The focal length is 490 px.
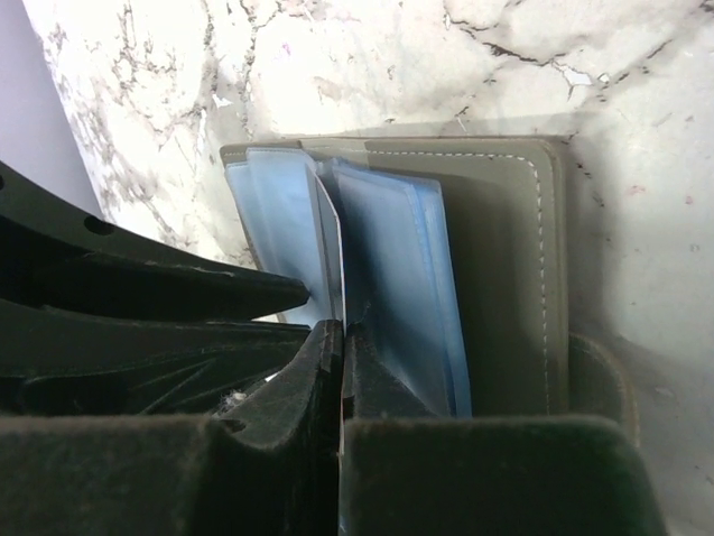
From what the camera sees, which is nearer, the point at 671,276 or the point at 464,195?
the point at 671,276

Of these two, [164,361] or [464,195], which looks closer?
[464,195]

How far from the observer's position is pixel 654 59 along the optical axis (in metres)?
0.08

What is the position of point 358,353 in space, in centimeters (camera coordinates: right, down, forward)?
(0.0, 2.0, 11.2)

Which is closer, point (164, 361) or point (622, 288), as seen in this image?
point (622, 288)

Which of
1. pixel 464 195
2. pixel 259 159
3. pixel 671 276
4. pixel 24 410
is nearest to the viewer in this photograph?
pixel 671 276

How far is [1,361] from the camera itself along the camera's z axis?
12.0 centimetres

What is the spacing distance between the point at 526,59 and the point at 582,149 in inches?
0.81

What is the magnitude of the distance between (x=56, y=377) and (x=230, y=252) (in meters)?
0.15

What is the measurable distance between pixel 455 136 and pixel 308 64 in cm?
6.3

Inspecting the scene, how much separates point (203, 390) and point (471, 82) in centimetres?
13.5

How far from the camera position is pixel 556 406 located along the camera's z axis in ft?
0.36

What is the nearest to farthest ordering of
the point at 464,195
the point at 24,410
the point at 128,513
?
the point at 128,513 < the point at 464,195 < the point at 24,410

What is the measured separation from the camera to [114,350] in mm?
143

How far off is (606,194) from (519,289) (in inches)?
1.07

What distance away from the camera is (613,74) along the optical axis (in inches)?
3.21

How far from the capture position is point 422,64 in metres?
0.12

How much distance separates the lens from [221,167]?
9.51 inches

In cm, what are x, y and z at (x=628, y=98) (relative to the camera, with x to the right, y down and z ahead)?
(4.6, -2.9, 8.1)

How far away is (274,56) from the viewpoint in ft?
0.54

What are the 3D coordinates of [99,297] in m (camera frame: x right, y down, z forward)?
(-0.092, 0.011, 0.173)

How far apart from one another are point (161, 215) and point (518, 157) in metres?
0.34

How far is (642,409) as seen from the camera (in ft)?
0.33
